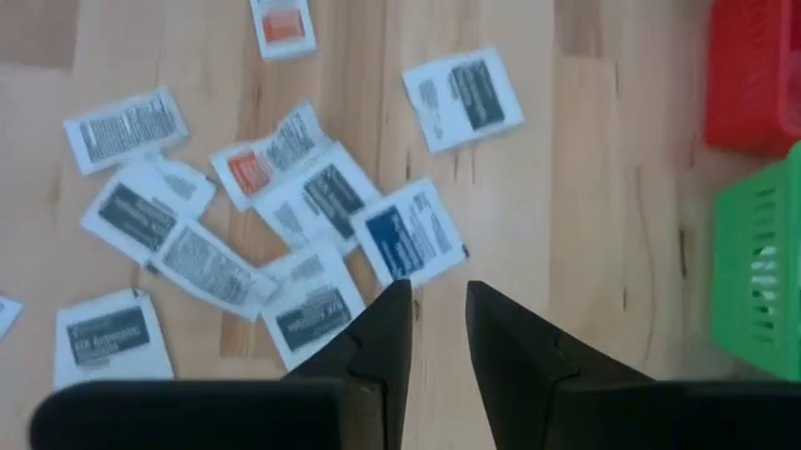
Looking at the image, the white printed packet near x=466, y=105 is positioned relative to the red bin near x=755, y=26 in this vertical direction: down.
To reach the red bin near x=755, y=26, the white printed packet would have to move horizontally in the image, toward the right.
